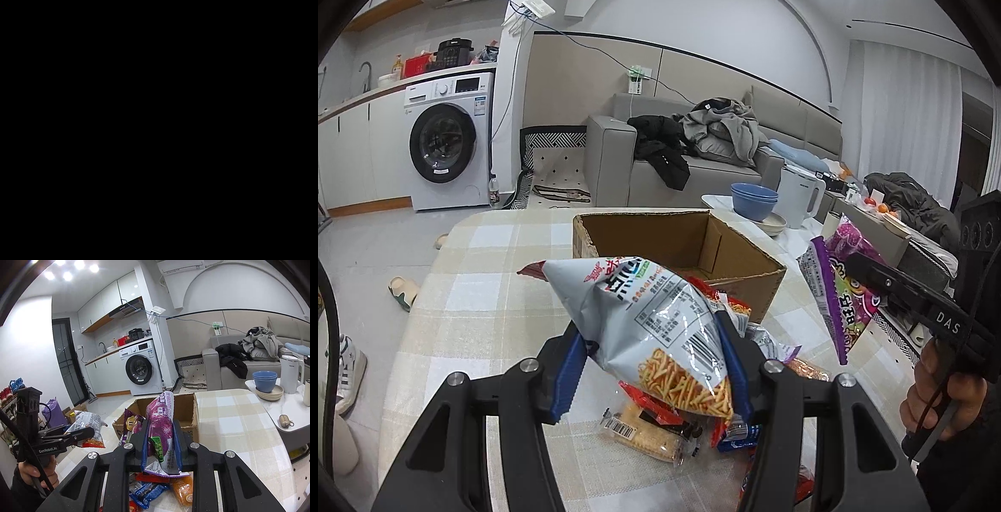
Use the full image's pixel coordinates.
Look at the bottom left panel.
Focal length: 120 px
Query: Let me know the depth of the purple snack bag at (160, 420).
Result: 0.11 metres, roughly.
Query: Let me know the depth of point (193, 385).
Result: 2.12 metres, roughly.
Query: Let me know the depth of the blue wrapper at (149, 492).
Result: 0.18 metres, roughly.
